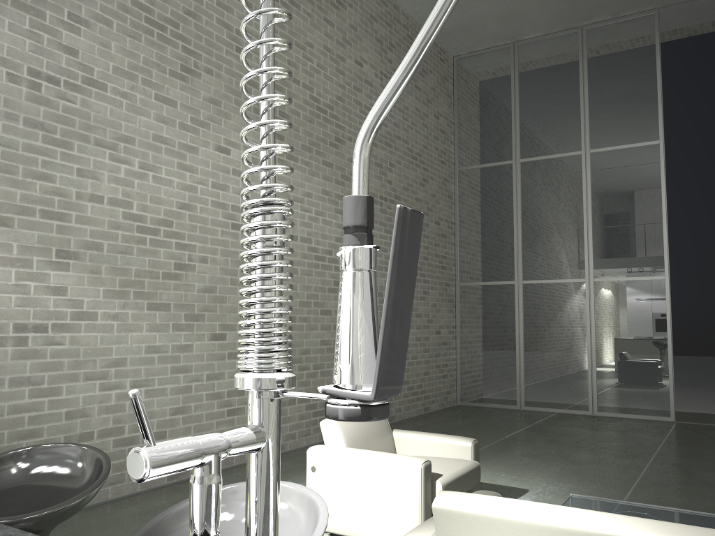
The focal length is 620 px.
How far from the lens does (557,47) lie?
988 centimetres

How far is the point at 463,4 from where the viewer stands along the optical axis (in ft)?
29.7

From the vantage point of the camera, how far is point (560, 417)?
9017mm

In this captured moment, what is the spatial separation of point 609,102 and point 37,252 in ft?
27.2

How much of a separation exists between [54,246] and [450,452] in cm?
313

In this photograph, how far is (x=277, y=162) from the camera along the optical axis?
6.51 m

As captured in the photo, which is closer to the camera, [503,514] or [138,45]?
[503,514]

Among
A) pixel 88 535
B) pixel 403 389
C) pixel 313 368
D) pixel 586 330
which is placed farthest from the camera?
pixel 586 330

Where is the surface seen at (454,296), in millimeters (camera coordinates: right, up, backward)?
(1640, -488, -10423)

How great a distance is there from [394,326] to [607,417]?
9.61m

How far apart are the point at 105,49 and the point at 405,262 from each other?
16.9 ft

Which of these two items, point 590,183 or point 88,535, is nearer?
point 88,535

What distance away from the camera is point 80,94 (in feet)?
15.0

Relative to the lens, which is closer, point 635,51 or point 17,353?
point 17,353

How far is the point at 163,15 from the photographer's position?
528cm

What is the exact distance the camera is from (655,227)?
29.3 feet

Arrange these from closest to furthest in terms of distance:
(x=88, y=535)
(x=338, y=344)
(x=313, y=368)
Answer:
(x=338, y=344)
(x=88, y=535)
(x=313, y=368)

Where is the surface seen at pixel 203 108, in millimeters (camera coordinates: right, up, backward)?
(-1400, 1451, -5630)

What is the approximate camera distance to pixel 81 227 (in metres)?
4.53

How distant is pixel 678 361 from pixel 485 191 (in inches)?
681

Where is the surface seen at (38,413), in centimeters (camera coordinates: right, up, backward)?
(-216, -99, -419)

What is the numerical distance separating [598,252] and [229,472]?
641 centimetres

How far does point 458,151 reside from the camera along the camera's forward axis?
419 inches
